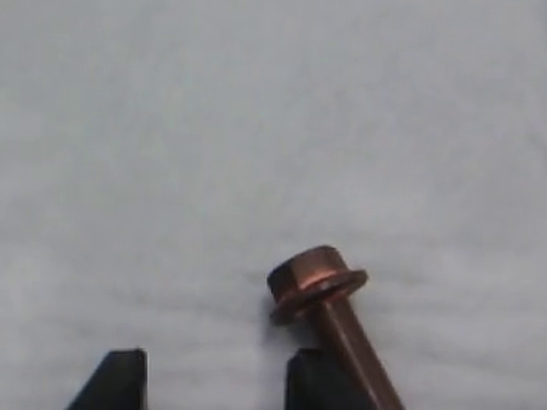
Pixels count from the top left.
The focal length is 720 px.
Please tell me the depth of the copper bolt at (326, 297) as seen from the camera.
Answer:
13 cm.
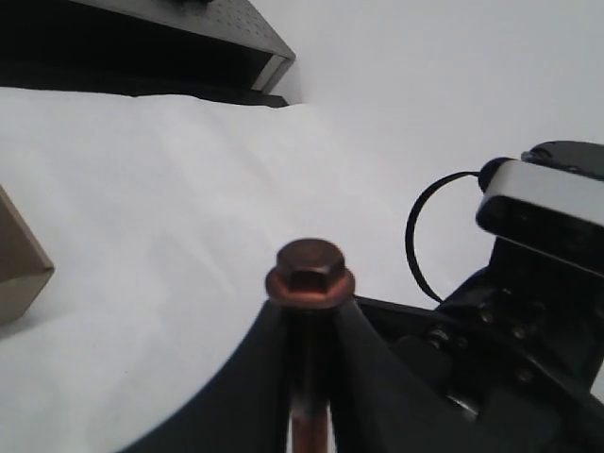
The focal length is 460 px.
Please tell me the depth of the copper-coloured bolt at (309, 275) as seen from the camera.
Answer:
9 cm.
